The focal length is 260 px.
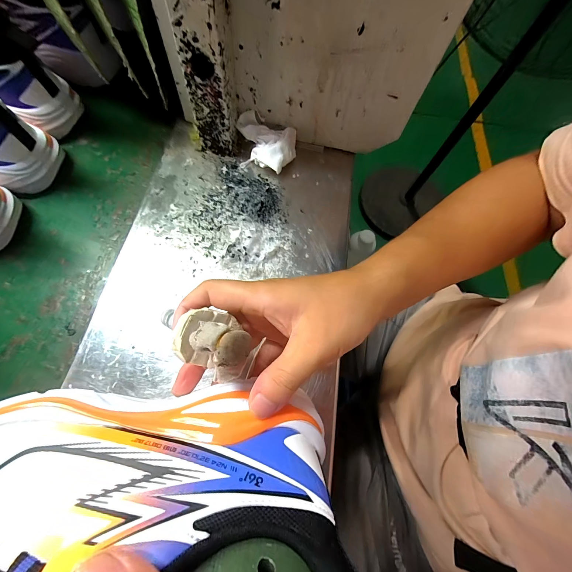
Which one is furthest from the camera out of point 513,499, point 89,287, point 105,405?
point 89,287

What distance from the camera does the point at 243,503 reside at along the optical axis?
4.88 inches

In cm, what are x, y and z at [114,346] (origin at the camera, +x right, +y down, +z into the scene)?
(-15.5, 5.5, 23.8)

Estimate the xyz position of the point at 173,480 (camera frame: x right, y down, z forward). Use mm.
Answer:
(-56, 96, 131)

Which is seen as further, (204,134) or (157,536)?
(204,134)

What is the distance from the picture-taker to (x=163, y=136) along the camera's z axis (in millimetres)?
359

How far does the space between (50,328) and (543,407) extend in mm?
416

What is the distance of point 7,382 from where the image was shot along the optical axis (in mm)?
243

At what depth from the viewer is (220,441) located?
147 millimetres

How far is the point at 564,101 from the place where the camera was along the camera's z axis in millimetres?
1201

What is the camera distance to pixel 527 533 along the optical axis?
0.599 feet

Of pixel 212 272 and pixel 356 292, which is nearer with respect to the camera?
pixel 356 292

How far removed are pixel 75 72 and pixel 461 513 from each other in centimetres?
69.6

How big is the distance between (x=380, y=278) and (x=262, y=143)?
224mm

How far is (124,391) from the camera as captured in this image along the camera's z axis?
0.224 metres

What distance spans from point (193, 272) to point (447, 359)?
29.1 centimetres

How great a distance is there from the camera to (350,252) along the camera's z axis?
881mm

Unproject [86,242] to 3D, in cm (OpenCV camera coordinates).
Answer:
(-22.8, -4.9, 30.0)

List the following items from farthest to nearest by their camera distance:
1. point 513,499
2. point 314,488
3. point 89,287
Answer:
point 89,287
point 513,499
point 314,488

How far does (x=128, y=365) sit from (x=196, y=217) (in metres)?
0.164

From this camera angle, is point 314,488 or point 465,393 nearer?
point 314,488

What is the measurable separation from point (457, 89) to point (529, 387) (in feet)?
6.010

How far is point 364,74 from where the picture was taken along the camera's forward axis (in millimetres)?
261
